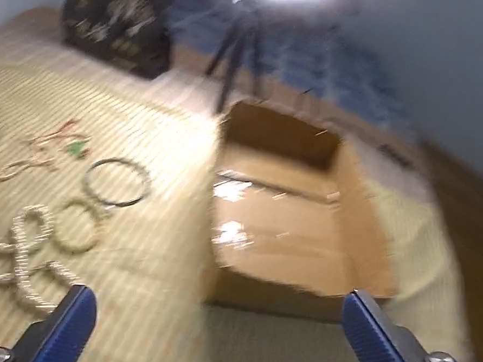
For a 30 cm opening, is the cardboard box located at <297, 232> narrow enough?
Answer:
yes
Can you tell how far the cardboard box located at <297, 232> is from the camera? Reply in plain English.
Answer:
The cardboard box located at <297, 232> sits 14.3 in from the camera.
